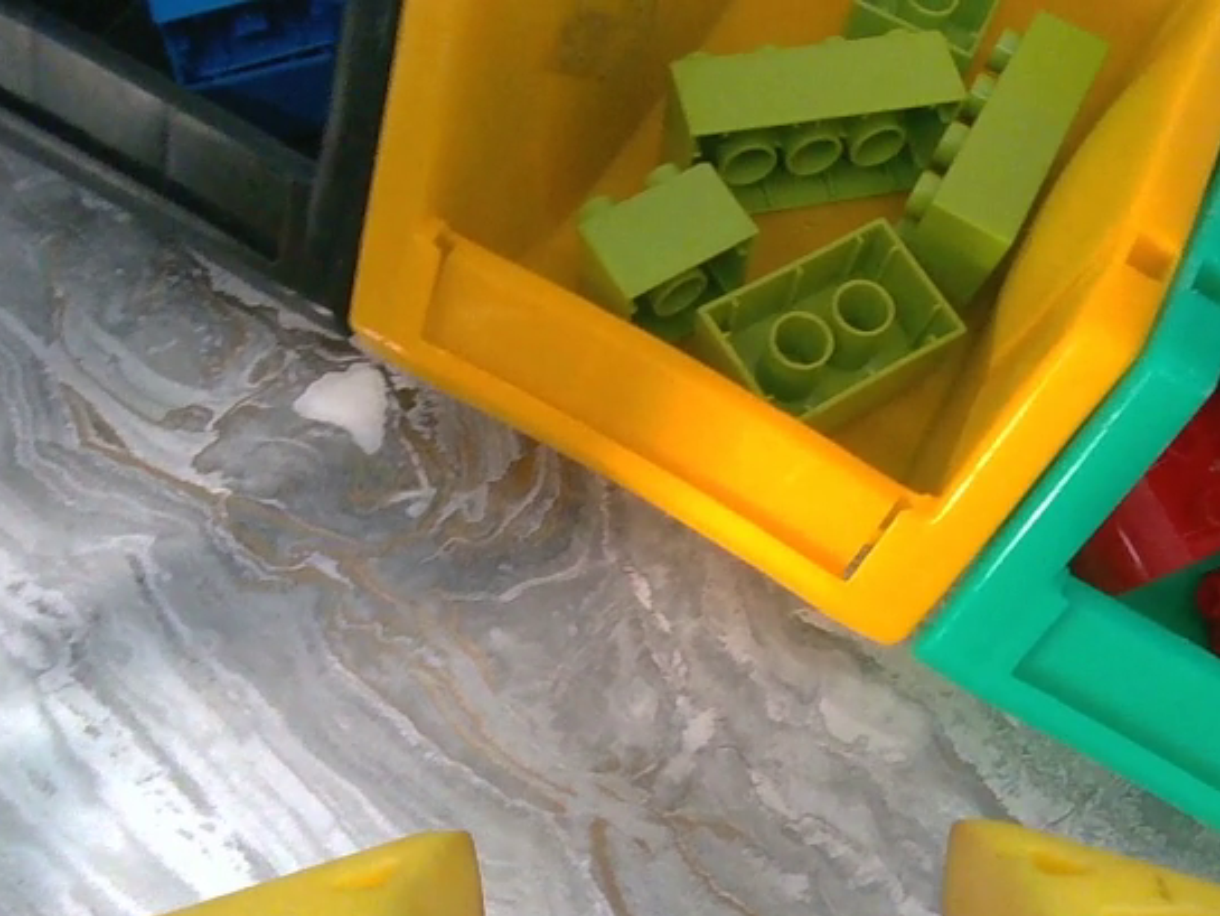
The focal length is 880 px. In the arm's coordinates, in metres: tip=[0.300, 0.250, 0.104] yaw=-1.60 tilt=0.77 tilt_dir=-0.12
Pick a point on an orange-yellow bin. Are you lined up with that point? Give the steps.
Orange-yellow bin: at (524, 106)
Going straight down, the gripper lands at: (672, 853)
Gap right in the image: about -0.031 m
Gap up in the image: about 0.130 m
Image right, in the arm's axes = (cos(yaw), sin(yaw)) = (cos(-1.60), sin(-1.60)) = (-0.029, -1.000)
Image up, in the arm's axes = (-sin(yaw), cos(yaw)) = (1.000, -0.029)
Move = gap right * image right + gap up * image up = -0.031 * (-0.029, -1.000) + 0.130 * (1.000, -0.029) = (0.131, 0.027) m
Goal = tip + move = (0.300, 0.250) + (0.131, 0.027) = (0.431, 0.277) m
Distance to move = sqrt(0.131^2 + 0.027^2) = 0.134 m
Lined up (within 0.02 m)? 0.134 >= 0.02, so no
